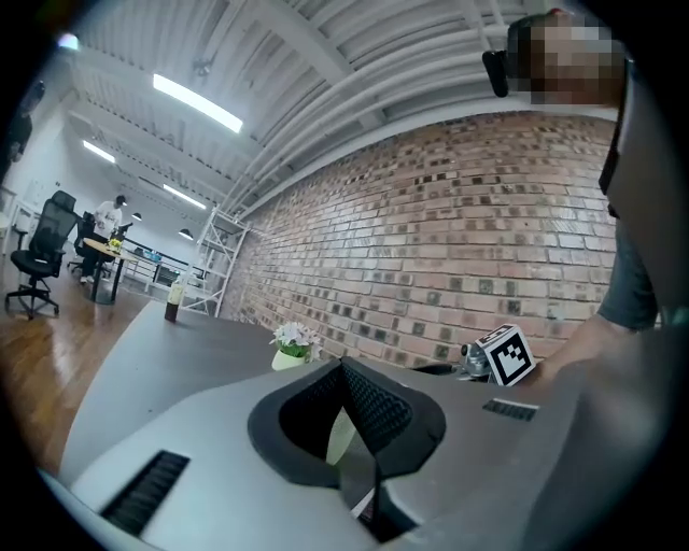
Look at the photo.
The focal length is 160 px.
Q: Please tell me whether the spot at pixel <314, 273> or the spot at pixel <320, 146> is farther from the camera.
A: The spot at pixel <320, 146>
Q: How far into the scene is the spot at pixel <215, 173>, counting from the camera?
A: 269.4cm
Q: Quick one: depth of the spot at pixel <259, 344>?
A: 76.0cm
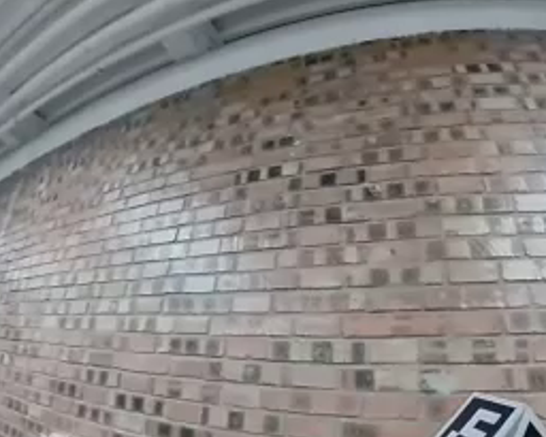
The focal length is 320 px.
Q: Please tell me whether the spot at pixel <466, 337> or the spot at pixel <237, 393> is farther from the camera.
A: The spot at pixel <237, 393>
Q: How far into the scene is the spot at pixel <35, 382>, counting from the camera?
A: 102.1cm
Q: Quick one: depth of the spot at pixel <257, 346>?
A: 76.0cm
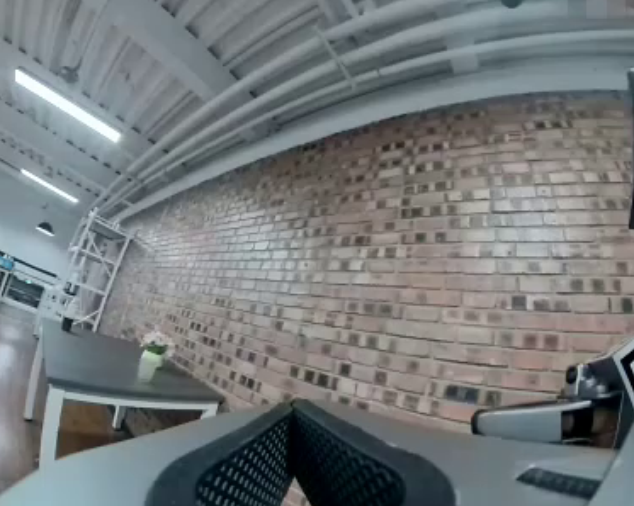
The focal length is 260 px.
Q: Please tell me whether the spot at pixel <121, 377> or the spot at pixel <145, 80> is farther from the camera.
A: The spot at pixel <145, 80>
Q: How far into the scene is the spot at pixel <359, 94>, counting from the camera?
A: 187.0cm
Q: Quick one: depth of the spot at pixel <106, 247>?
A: 368.0cm
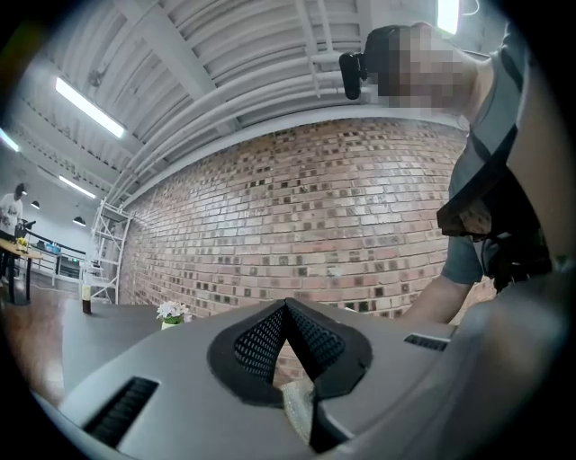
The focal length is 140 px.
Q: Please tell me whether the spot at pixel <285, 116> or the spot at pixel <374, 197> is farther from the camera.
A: The spot at pixel <285, 116>
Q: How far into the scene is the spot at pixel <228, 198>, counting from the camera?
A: 98.6cm
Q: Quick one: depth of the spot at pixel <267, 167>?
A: 97.6cm
